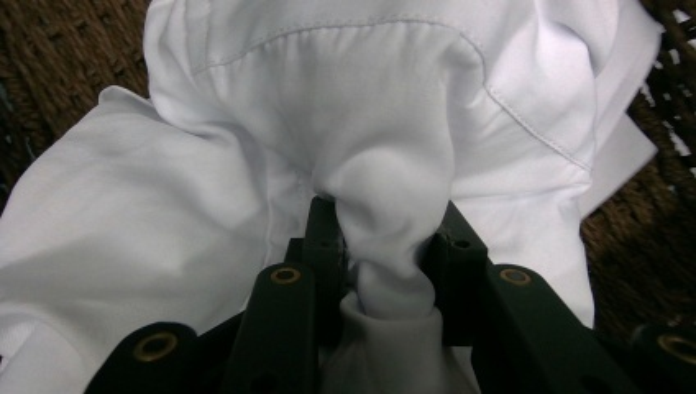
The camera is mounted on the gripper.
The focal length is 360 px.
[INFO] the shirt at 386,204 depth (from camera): 7.8 cm.
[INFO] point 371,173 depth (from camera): 7.9 cm.
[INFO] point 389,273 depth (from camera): 8.0 cm.
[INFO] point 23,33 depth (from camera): 17.6 cm.
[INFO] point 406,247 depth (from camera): 8.0 cm.
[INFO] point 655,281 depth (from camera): 16.8 cm.
